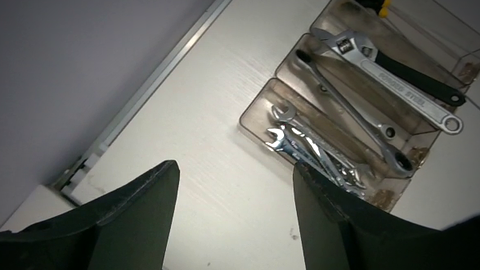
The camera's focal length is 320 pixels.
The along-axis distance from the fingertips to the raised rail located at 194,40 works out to 32.5cm.
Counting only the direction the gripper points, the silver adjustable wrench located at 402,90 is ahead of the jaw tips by 23.8cm.
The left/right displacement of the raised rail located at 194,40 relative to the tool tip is 7.6cm to the left.
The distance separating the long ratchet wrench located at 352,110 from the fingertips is 32.4cm.
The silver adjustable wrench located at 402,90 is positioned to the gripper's right.
